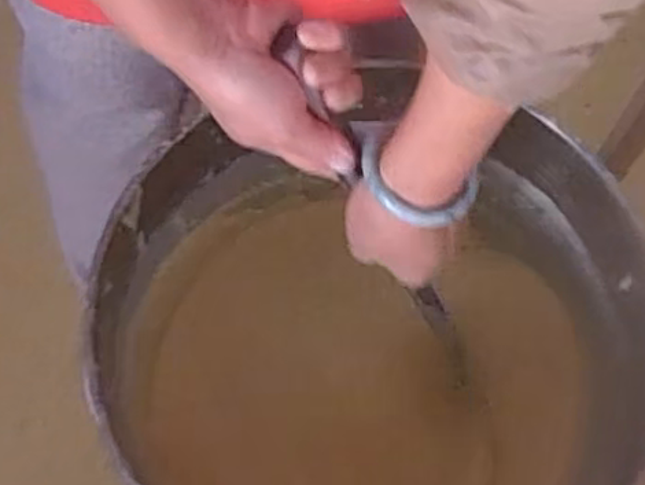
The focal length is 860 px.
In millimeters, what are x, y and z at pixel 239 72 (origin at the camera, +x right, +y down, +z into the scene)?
(-41, -84, 425)

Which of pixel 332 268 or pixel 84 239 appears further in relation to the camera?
pixel 84 239

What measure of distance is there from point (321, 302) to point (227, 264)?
8.8 cm

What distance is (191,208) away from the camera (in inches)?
25.25

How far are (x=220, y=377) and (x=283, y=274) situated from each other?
0.102m

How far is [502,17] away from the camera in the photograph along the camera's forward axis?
14.07 inches

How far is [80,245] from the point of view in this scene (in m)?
0.856

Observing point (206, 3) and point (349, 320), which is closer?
point (206, 3)

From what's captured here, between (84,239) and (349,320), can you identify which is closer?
(349,320)

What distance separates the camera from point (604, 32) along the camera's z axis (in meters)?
0.366

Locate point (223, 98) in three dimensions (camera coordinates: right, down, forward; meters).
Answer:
(-0.050, -0.072, 0.434)

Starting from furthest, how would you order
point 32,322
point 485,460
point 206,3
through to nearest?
1. point 32,322
2. point 485,460
3. point 206,3

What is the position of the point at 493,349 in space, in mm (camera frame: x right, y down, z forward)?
(143, 89, 718)

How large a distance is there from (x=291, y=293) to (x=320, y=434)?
0.121 m

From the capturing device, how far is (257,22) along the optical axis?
0.434 meters

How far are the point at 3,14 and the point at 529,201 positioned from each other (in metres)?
0.848

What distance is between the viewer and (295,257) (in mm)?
751

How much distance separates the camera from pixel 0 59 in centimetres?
117.6

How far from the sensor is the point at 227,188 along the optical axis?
2.135 ft

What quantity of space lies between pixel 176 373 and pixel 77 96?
0.231 m

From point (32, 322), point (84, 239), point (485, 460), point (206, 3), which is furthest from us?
point (32, 322)

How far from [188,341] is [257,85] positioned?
33.5cm

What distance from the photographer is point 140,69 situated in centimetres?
64.8
